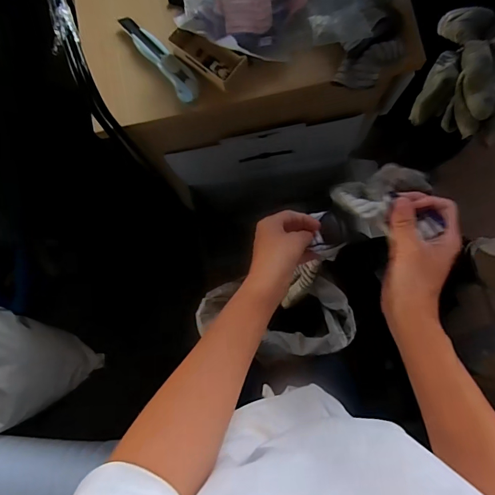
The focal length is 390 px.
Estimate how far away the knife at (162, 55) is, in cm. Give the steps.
Edges: (126, 17), (195, 99)
True size across the view ≈ 15.7 cm
Size in the image = √((195 - 126)² + (99 - 17)²) = 107 px
Depth = focal length × true size / size in the image = 390 × 15.7 / 107 = 57.2 cm
